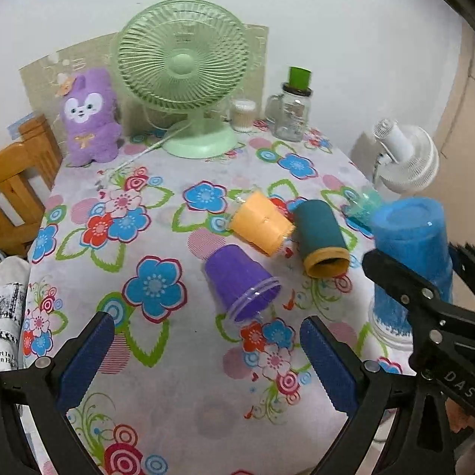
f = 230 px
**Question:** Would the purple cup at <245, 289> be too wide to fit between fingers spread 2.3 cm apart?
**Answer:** Yes

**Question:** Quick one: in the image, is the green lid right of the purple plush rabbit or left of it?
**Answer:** Right

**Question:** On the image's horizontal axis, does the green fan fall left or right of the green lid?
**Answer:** Left

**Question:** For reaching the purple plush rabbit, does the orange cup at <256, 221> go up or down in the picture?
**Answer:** Up

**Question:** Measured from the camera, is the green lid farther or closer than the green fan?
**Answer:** Farther

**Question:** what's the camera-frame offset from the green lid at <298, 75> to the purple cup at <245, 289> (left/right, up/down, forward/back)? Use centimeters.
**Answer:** Left: 16.3 cm, down: 41.8 cm, back: 14.9 cm

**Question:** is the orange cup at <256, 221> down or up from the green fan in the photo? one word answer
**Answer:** Down

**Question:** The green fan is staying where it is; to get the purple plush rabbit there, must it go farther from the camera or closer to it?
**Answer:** Closer

